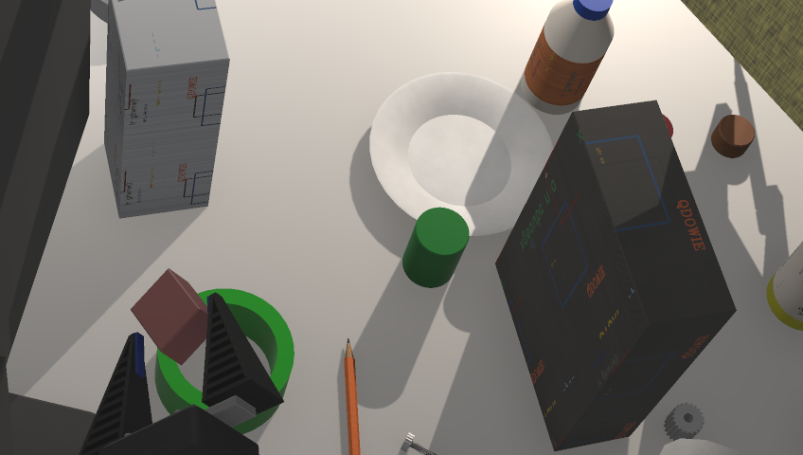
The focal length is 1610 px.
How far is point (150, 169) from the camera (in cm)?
121.8
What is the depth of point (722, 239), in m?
1.368
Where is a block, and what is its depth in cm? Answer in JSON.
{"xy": [173, 317], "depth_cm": 90.9}
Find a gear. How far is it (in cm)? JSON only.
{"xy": [684, 422], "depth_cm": 125.6}
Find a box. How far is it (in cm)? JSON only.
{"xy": [611, 275], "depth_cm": 108.9}
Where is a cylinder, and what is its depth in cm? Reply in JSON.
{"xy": [435, 247], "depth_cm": 124.7}
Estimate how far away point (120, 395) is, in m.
0.908
